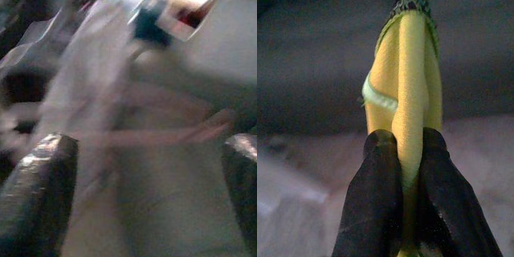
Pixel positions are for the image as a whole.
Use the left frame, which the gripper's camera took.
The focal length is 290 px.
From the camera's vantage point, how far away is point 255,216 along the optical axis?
0.252 feet

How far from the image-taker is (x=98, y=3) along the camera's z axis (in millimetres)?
769

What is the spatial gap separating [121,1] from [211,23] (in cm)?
31.1

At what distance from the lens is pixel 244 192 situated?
83 millimetres

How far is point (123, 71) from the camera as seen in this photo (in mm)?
998

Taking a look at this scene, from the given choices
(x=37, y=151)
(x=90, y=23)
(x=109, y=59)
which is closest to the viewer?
(x=37, y=151)

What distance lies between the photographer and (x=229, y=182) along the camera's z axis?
0.094m

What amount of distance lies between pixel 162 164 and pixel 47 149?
749mm

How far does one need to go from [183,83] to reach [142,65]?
0.150 m

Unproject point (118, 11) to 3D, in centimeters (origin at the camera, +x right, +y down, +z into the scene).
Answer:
(-2.9, -34.4, 85.1)

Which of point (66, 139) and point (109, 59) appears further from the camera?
point (109, 59)

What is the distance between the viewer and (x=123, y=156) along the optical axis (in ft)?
3.149

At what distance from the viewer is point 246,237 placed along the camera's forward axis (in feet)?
0.266

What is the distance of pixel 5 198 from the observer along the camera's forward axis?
64 mm

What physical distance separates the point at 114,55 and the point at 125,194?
17.25 inches

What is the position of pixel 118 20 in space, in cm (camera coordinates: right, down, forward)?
(-3.0, -32.4, 86.6)
